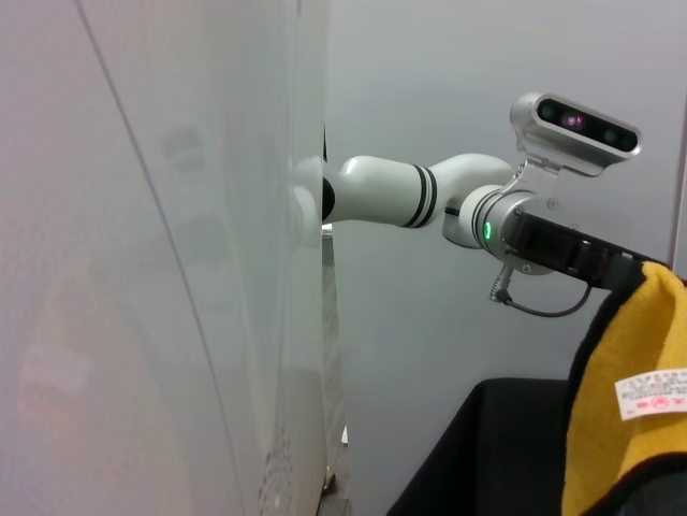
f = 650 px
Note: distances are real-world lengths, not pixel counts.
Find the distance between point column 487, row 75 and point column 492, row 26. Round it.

5 centimeters

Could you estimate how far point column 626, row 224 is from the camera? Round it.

73 centimeters

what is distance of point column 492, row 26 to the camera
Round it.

70 centimeters

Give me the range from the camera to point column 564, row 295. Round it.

77 centimeters

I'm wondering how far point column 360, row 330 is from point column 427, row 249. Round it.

15 centimeters

